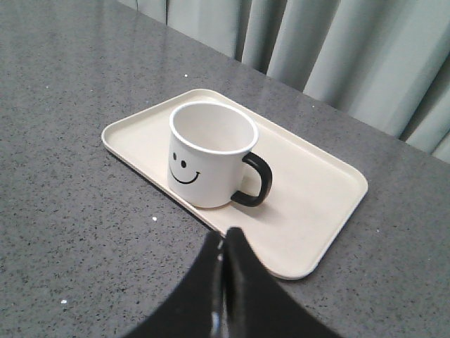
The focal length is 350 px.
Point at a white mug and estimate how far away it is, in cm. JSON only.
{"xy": [213, 135], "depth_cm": 41.3}
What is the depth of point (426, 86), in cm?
53.5
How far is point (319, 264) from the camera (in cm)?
35.8
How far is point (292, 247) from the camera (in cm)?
36.5
